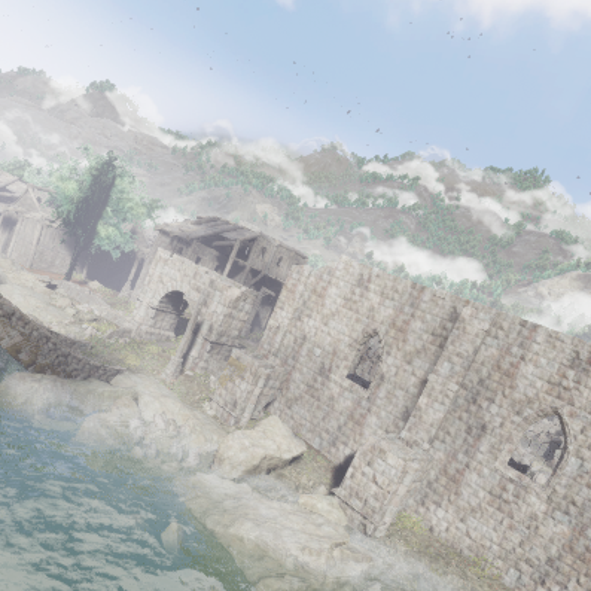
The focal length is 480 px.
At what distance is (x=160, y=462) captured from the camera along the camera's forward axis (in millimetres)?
19633

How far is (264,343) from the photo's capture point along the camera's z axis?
2729cm

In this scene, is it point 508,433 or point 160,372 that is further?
point 160,372

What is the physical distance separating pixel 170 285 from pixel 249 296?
556cm

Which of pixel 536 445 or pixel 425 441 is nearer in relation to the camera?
pixel 425 441

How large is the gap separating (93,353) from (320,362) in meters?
13.8

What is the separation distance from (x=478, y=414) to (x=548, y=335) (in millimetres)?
4151

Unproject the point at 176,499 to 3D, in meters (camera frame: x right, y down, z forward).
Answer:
(-4.67, 8.01, 17.44)

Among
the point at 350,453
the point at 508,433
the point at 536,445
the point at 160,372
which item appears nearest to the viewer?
the point at 508,433

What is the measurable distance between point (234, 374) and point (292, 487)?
6.97 meters

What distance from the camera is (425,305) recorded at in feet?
75.7

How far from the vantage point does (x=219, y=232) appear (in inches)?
1692

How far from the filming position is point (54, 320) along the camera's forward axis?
102ft

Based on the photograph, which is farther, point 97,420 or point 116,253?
point 116,253

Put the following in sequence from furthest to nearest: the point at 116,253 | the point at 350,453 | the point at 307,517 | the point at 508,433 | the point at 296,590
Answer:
the point at 116,253 → the point at 350,453 → the point at 508,433 → the point at 307,517 → the point at 296,590

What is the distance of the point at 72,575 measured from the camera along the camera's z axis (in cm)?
1211

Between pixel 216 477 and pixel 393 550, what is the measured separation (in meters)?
7.70

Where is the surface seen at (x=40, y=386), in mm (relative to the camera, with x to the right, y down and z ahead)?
(-11673, 4179, 20381)

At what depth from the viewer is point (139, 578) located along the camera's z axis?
42.5ft

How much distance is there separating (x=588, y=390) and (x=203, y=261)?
31402 mm

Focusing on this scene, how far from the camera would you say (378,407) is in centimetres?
2307

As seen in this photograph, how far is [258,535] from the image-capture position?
52.4 ft

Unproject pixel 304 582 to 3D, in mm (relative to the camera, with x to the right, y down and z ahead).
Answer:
(287, 9447, 14707)
